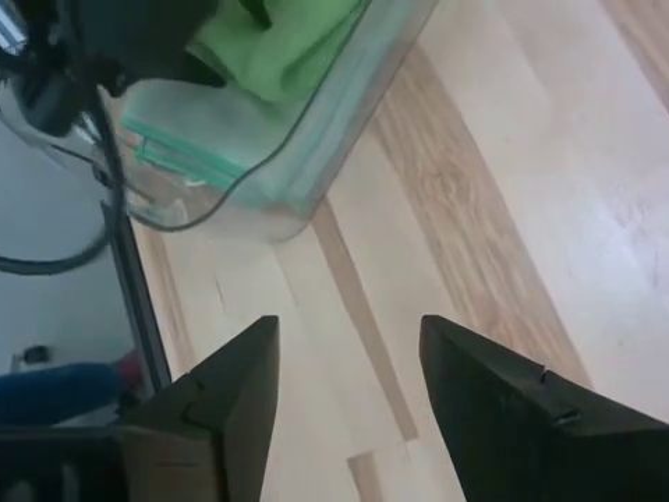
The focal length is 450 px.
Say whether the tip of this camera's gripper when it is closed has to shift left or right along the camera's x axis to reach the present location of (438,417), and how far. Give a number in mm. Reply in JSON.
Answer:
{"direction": "right", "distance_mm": 18}

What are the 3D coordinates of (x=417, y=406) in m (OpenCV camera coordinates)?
(0.045, 0.085, 0.248)

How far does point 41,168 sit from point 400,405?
1.596 m

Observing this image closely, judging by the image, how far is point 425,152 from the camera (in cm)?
26.6

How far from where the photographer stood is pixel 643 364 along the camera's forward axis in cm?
22.2

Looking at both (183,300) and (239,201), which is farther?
(183,300)

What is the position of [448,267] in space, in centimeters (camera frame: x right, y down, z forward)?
(6.2, 0.9, 25.4)

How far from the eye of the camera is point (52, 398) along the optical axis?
899 millimetres

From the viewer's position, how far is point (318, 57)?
256 mm

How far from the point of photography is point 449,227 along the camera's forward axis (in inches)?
10.09

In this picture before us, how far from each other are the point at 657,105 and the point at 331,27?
0.173m

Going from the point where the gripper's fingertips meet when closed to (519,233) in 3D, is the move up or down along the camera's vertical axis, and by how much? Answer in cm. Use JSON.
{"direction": "up", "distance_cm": 2.8}

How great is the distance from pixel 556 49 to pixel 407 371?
0.195 meters

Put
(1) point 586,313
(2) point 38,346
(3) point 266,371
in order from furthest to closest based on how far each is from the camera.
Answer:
1. (2) point 38,346
2. (1) point 586,313
3. (3) point 266,371

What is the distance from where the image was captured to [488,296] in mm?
246

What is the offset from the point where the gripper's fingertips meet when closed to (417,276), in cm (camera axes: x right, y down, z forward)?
(4.3, -0.5, 14.8)

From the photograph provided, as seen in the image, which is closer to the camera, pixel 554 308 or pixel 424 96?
pixel 554 308

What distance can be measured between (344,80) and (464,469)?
0.718 ft

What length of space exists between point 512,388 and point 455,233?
0.629 ft

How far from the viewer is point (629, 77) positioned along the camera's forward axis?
242 millimetres

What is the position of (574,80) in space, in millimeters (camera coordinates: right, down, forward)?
(128, -92, 249)

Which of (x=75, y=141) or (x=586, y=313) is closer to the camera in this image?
(x=586, y=313)

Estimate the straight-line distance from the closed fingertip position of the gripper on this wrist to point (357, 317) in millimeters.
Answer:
155

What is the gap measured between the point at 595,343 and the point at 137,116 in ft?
0.950

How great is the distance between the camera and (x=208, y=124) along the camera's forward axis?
0.267 m

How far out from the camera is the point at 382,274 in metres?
0.263

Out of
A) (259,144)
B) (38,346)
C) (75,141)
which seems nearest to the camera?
(259,144)
